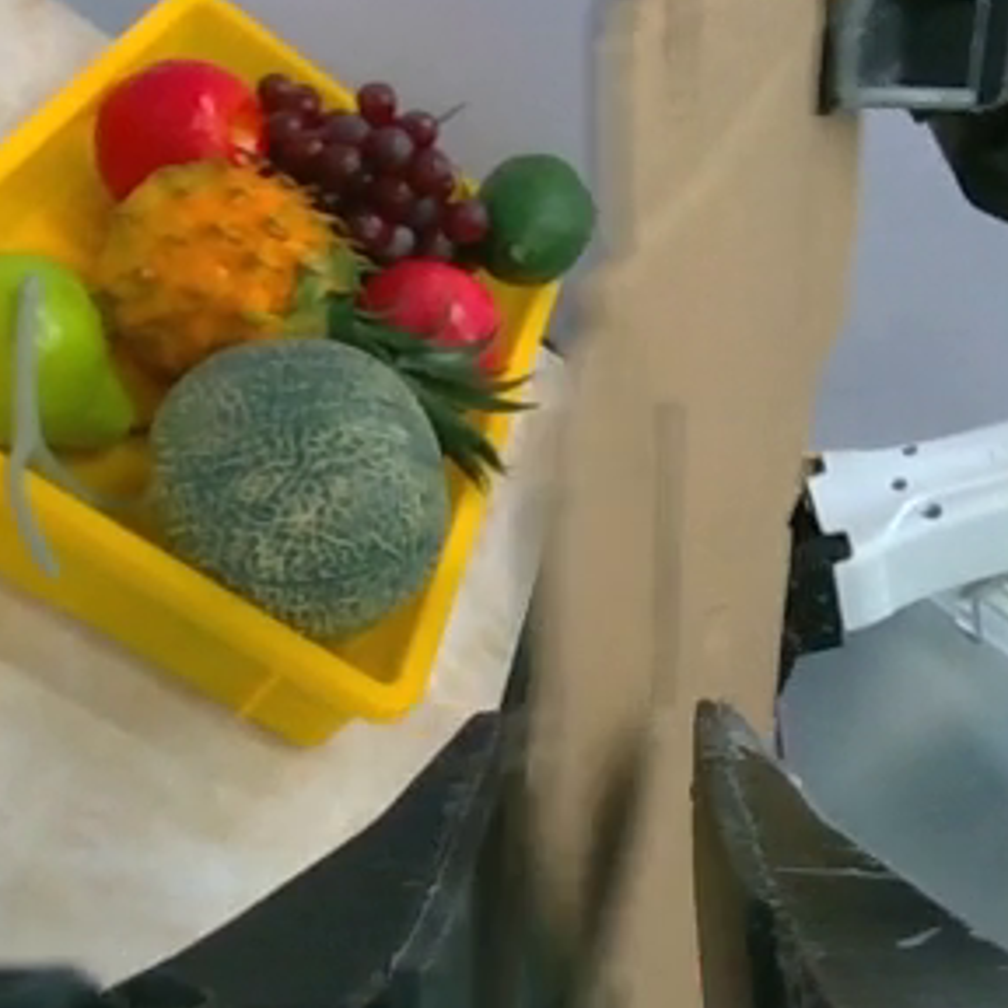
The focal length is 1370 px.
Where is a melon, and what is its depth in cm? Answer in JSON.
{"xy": [292, 449], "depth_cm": 47.8}
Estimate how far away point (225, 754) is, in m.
0.525
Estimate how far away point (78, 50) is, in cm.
72.5
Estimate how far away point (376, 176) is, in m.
0.640
